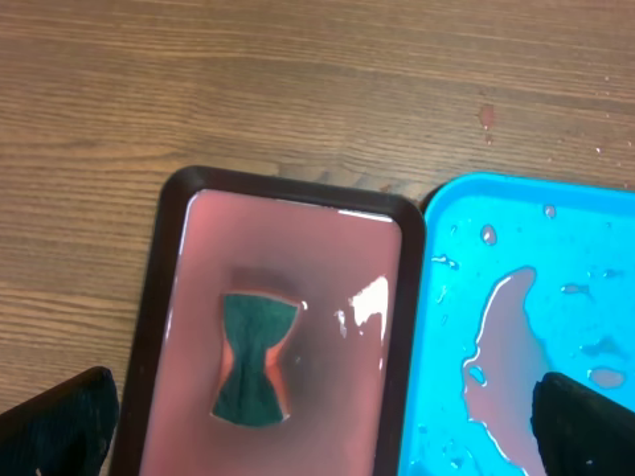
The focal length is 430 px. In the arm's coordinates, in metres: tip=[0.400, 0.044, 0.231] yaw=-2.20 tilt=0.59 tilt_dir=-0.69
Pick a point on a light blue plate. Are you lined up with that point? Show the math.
Light blue plate: at (634, 304)
Spot straight below the gripper: (310, 323)
Error right in the picture ≈ 0.256 m
Error up in the picture ≈ 0.016 m
Picture right, in the arm's axes = (cos(yaw), sin(yaw)) = (cos(-2.20), sin(-2.20)) = (-0.589, -0.808)
Picture up, in the arm's axes = (-sin(yaw), cos(yaw)) = (0.808, -0.589)
Move = error right * picture right + error up * picture up = 0.256 * (-0.589, -0.808) + 0.016 * (0.808, -0.589) = (-0.138, -0.216) m
Target = tip + move = (0.400, 0.044) + (-0.138, -0.216) = (0.262, -0.172) m
Distance to move = sqrt((-0.138)^2 + (-0.216)^2) = 0.256 m
Lined up (within 0.02 m)? 0.256 >= 0.02, so no
